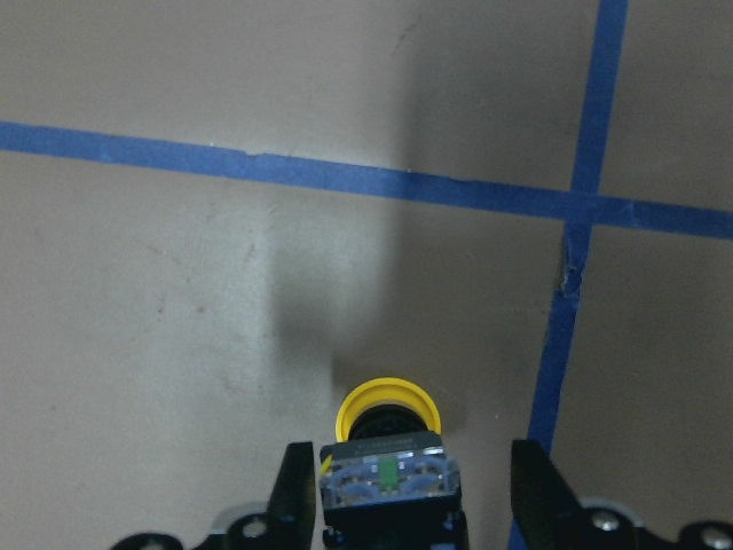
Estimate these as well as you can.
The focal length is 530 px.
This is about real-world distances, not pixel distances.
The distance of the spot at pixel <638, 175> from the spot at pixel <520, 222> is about 4.4 centimeters.
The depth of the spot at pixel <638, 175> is 18.8 centimeters.
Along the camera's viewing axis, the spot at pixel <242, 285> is 19.5 centimeters out.
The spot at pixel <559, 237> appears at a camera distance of 19.2 centimeters.
